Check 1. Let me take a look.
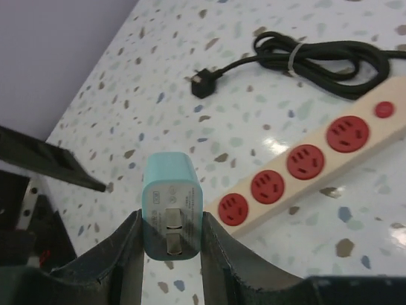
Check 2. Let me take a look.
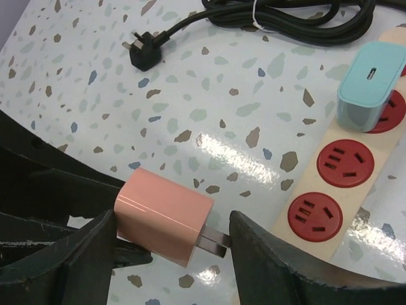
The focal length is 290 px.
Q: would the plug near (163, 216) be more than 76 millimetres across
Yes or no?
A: no
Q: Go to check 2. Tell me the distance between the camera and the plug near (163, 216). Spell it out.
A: one hundred thirty-nine millimetres
